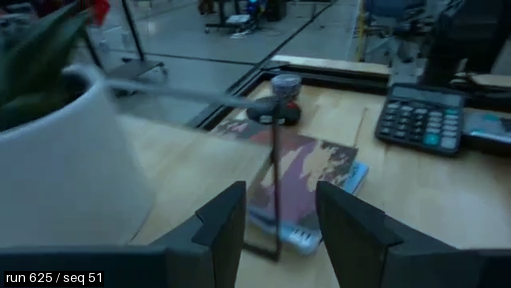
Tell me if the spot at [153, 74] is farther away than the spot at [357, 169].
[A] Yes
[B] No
[A]
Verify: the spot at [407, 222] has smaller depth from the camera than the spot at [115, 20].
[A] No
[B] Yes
[B]
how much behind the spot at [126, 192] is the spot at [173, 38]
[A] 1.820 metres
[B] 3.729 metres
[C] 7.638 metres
[B]
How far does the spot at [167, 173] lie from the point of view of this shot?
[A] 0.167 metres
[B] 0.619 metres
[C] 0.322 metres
[A]
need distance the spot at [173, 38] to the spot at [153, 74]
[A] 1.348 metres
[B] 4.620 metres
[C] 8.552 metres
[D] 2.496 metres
[A]
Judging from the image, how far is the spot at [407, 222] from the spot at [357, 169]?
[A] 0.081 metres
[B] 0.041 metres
[A]
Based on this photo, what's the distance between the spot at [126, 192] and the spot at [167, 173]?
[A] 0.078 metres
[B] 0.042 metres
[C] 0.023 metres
[B]
